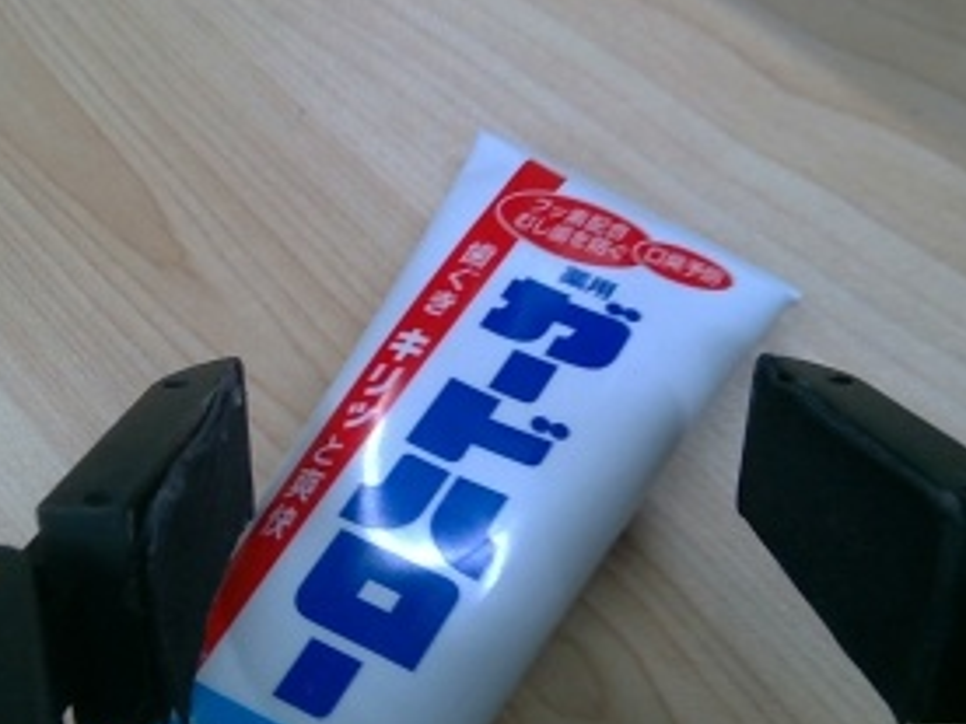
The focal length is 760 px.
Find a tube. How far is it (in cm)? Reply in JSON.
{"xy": [533, 403], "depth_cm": 10.7}
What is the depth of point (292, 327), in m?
0.14
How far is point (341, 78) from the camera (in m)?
0.15
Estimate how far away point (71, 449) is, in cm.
13.4
